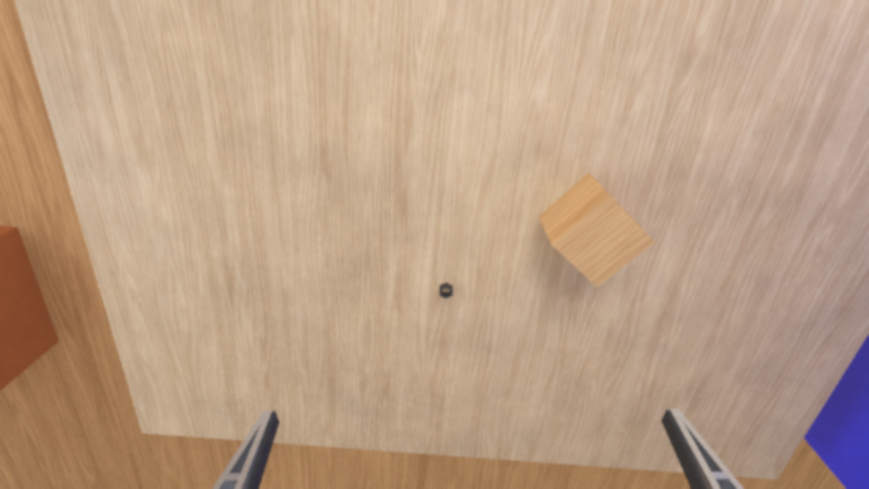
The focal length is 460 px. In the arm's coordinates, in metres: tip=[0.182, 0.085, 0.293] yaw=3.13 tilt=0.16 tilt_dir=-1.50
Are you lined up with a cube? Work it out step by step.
Cube: pixel (594, 230)
Going straight down, the gripper lands at: (453, 145)
Error right in the image ≈ 0.105 m
Error up in the image ≈ -0.051 m
Image right, in the arm's axes = (cos(yaw), sin(yaw)) = (cos(3.13), sin(3.13)) = (-1.000, 0.012)
Image up, in the arm's axes = (-sin(yaw), cos(yaw)) = (-0.012, -1.000)
Move = error right × image right + error up × image up = 0.105 × (-1.000, 0.012) + (-0.051) × (-0.012, -1.000) = (-0.104, 0.052) m
Target = tip + move = (0.182, 0.085) + (-0.104, 0.052) = (0.078, 0.137) m
Length of the move = √((-0.104)² + 0.052²) = 0.116 m
Lined up (within 0.02 m)? 0.116 ≥ 0.02, so no
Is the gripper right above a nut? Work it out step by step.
Nut: pixel (446, 294)
Going straight down, the gripper lands at: (453, 145)
Error right in the image ≈ -0.007 m
Error up in the image ≈ -0.141 m
Image right, in the arm's axes = (cos(yaw), sin(yaw)) = (cos(3.13), sin(3.13)) = (-1.000, 0.012)
Image up, in the arm's axes = (-sin(yaw), cos(yaw)) = (-0.012, -1.000)
Move = error right × image right + error up × image up = -0.007 × (-1.000, 0.012) + (-0.141) × (-0.012, -1.000) = (0.009, 0.141) m
Target = tip + move = (0.182, 0.085) + (0.009, 0.141) = (0.191, 0.226) m
Length of the move = √(0.009² + 0.141²) = 0.141 m
Lined up (within 0.02 m)? 0.141 ≥ 0.02, so no
